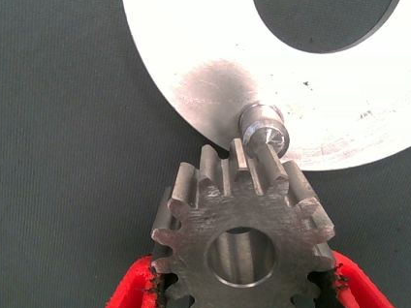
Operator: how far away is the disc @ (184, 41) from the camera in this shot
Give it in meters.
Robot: 0.13 m
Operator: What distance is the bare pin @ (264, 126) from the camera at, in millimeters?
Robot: 115 mm
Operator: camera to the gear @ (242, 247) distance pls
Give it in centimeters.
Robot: 9 cm
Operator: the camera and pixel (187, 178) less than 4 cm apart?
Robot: Nope
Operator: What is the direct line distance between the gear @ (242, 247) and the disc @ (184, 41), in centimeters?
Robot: 8 cm
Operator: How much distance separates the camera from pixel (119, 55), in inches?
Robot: 6 in
